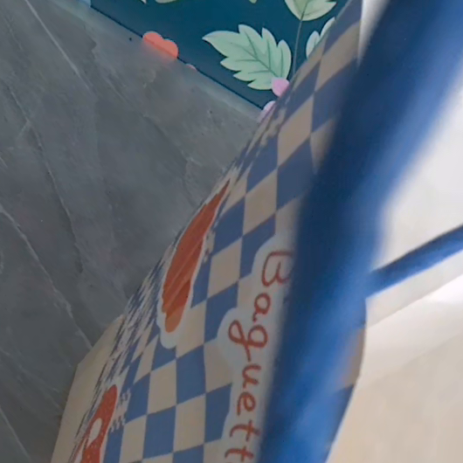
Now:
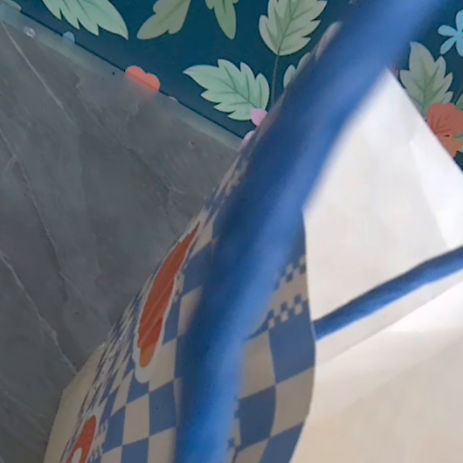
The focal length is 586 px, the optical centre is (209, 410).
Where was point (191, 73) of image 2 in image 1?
[211, 40]
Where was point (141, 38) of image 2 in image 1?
[160, 2]
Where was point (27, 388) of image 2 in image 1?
[41, 361]
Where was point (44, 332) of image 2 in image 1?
[59, 304]
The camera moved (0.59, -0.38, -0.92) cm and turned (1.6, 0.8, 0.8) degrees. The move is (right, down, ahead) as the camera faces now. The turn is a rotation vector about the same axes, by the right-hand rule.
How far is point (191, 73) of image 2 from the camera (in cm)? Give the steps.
In image 1: (211, 40)
Lens distortion: small, but non-square pixels can throw off triangulation
Estimated depth ≈ 51.1 cm
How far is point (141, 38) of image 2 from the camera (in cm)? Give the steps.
In image 1: (160, 2)
Lens distortion: small, but non-square pixels can throw off triangulation
Estimated depth ≈ 48.8 cm
